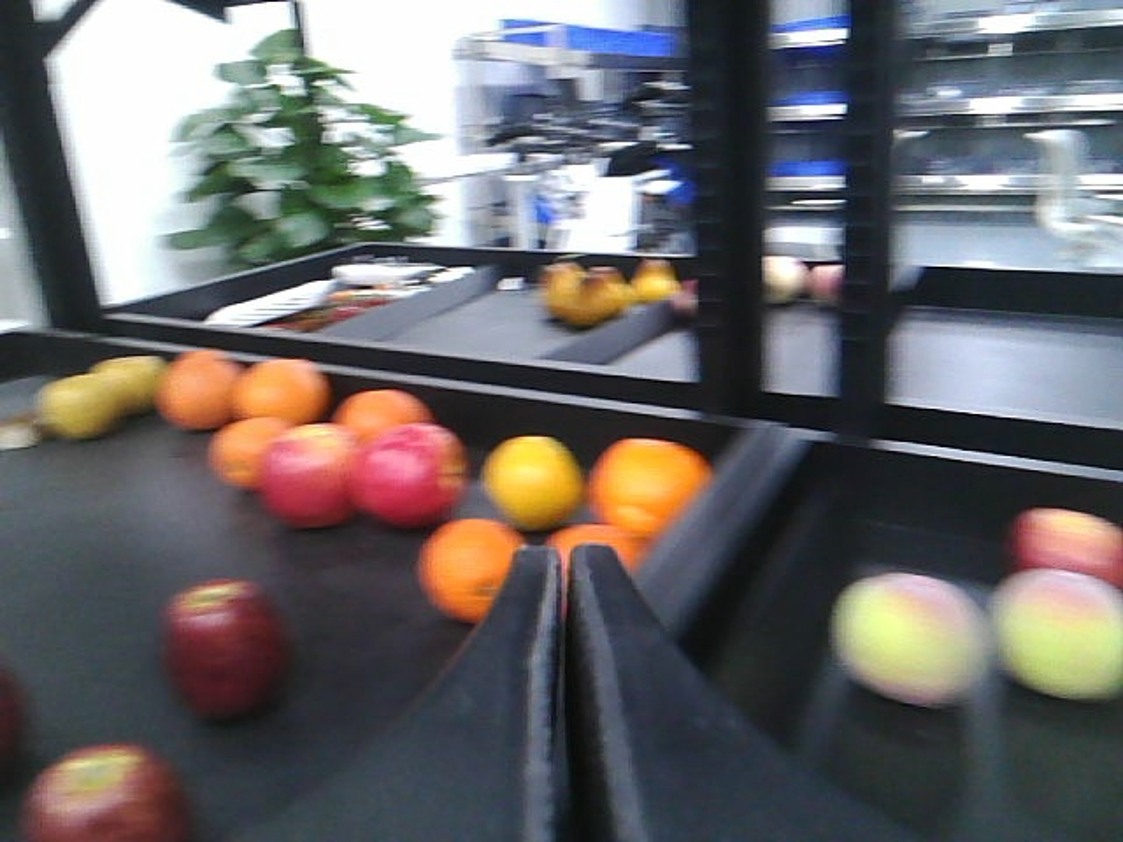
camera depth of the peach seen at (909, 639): 20.2 inches
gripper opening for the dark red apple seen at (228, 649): 2.9 inches
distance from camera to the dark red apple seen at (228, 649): 20.5 inches
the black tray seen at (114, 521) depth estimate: 32.6 inches
